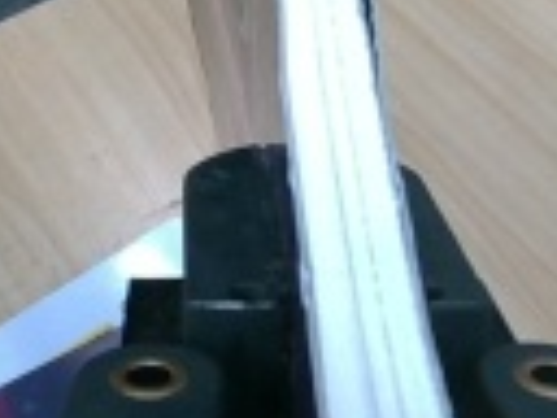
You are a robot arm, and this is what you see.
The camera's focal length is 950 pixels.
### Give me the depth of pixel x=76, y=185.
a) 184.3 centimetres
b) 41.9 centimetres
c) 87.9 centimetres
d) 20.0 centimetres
b)

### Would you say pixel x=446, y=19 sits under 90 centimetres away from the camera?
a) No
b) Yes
b)

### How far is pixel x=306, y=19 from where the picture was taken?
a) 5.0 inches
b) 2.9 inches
b)

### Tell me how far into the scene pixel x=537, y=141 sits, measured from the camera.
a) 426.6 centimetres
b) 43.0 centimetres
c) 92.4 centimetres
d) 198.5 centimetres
b)

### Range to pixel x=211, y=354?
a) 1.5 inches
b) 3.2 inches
b)

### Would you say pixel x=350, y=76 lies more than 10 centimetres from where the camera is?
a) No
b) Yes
a)

